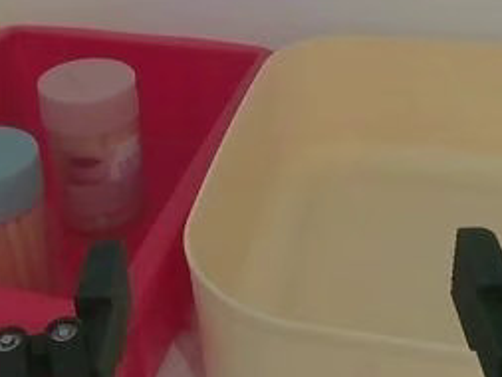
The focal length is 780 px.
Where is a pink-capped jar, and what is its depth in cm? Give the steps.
Pixel: (88, 100)
Edge pixels: (84, 61), (103, 228)
Apparent size = √((103 - 84)² + (228 - 61)²) = 168 px
True size ≈ 8.6 cm
Distance from the camera = focal length · true size / apparent size = 780 · 8.6 / 168 = 39.9 cm
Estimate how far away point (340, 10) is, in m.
0.49
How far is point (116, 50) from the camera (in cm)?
46.5
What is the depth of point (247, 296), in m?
0.36
